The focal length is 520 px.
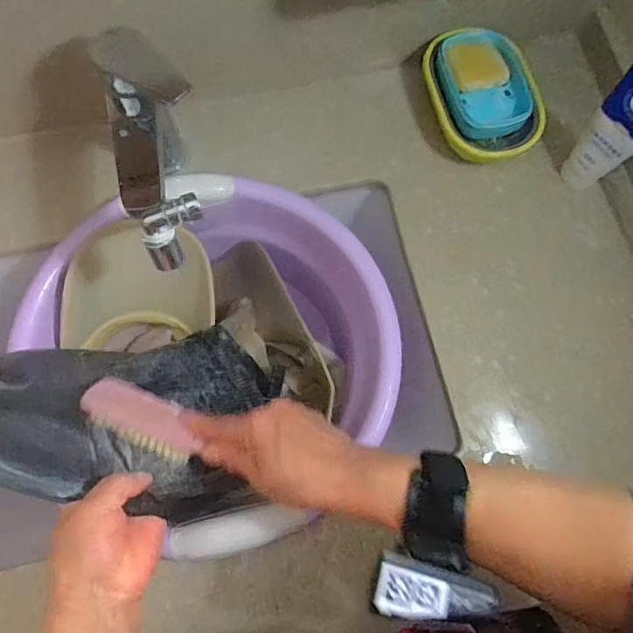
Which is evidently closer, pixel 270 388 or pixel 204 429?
pixel 204 429

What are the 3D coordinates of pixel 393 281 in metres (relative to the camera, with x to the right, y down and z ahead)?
(0.081, -0.036, 0.542)

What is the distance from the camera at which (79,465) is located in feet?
1.221

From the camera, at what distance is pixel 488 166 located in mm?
560

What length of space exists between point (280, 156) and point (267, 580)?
1.373 feet

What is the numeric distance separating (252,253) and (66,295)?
18.7 centimetres

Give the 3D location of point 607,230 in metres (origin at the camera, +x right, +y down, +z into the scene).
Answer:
(0.303, -0.090, 0.537)

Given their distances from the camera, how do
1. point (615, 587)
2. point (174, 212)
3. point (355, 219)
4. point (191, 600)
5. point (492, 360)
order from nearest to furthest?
point (615, 587) < point (174, 212) < point (191, 600) < point (492, 360) < point (355, 219)

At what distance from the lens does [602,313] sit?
512 mm

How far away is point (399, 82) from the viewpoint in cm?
58.2

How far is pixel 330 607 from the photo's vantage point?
434 millimetres

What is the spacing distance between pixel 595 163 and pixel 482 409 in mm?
276

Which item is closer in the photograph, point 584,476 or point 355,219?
point 584,476

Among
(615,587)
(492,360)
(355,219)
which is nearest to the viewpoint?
(615,587)

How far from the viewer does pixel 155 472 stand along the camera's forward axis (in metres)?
0.392

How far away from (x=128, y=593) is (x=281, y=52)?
1.707 feet

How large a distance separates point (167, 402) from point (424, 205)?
32.7cm

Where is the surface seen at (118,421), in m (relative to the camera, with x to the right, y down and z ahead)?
(-0.149, 0.079, 0.387)

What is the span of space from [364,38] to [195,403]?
419 mm

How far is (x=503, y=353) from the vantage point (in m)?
0.502

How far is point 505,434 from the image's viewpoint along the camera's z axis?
481mm

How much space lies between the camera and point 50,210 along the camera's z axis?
1.783 ft

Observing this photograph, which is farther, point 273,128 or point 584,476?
point 273,128
